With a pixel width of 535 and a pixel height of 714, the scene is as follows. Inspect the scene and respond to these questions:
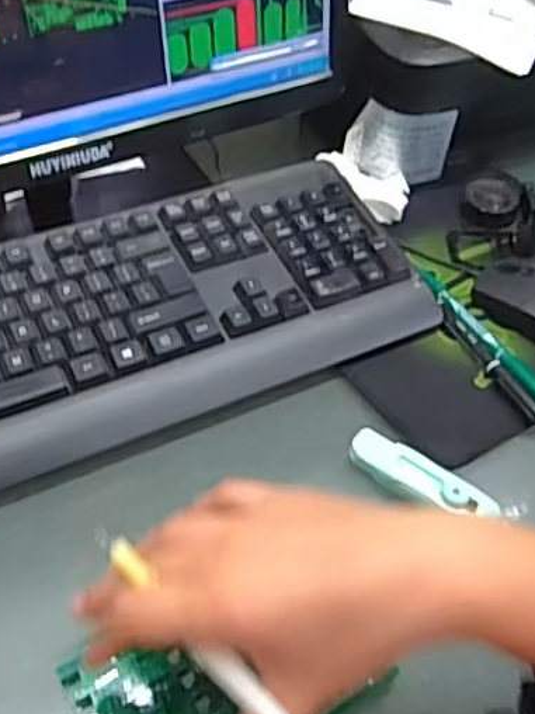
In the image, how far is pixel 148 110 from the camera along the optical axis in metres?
0.524

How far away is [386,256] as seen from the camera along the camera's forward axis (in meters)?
0.534

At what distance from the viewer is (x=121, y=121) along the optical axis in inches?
20.34

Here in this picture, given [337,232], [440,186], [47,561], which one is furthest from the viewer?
[440,186]

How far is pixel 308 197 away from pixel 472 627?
0.347 m

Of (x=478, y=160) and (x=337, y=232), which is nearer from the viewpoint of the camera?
(x=337, y=232)

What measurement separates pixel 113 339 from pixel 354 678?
9.74 inches

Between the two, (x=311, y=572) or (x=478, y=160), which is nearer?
(x=311, y=572)

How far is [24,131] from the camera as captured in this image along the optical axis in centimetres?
48.8

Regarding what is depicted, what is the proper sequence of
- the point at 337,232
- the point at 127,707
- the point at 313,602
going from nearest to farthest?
the point at 313,602, the point at 127,707, the point at 337,232

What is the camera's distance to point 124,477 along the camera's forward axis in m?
0.444

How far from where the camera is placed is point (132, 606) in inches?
12.13

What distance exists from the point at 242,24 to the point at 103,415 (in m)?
0.280

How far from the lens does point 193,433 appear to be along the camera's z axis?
18.36 inches

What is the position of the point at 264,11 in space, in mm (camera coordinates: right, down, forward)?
(-2, -235, 531)

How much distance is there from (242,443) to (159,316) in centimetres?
9.2

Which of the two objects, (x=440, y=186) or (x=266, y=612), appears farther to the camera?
(x=440, y=186)

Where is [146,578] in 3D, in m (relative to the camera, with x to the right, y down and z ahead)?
(-0.050, 0.091, 0.326)

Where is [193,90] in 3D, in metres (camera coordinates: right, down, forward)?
(-0.051, -0.183, 0.535)

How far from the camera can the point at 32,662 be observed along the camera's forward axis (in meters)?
0.376

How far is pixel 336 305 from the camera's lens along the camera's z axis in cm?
51.0

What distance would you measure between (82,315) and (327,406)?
0.160 metres

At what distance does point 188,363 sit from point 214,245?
92 millimetres
